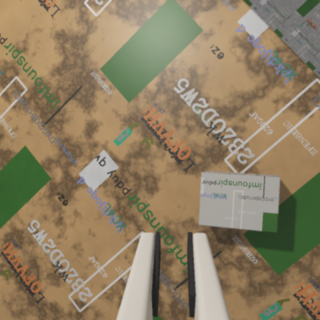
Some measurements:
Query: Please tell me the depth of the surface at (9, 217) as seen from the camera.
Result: around 51.0cm
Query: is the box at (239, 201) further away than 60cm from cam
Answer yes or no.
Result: no
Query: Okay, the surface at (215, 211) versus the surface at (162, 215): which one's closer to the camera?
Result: the surface at (215, 211)
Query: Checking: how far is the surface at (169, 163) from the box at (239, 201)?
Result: around 11.1cm
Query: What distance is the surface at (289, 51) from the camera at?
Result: around 41.0cm
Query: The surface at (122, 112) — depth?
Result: around 46.5cm
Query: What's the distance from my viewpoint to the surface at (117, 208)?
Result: around 46.7cm
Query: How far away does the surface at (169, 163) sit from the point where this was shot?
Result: around 44.8cm
